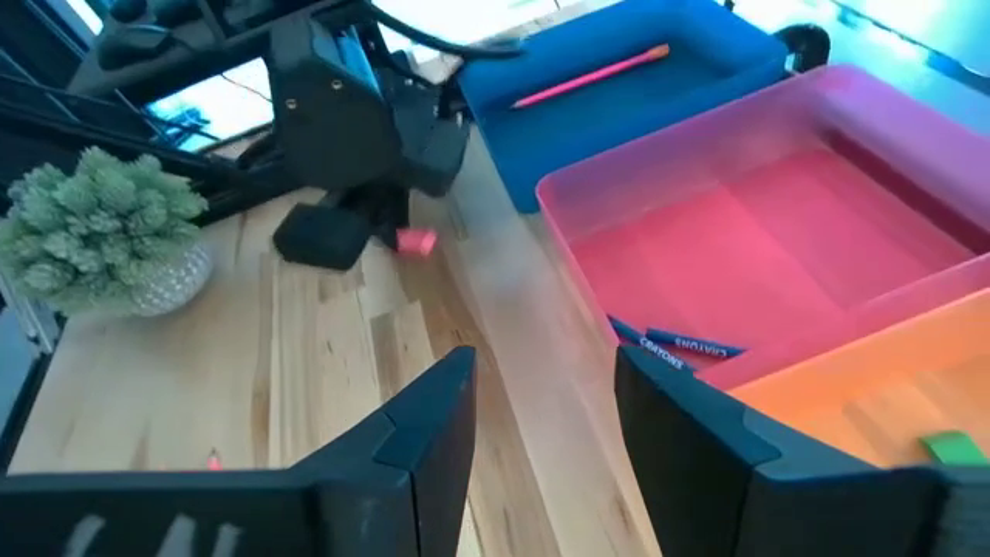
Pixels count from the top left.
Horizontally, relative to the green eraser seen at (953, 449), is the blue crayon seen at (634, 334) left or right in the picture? left
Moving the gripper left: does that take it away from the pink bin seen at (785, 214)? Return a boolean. true
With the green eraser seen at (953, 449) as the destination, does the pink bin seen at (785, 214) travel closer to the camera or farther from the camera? closer
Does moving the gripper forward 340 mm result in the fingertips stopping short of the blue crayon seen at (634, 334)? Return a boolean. false
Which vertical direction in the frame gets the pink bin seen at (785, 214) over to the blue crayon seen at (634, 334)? down
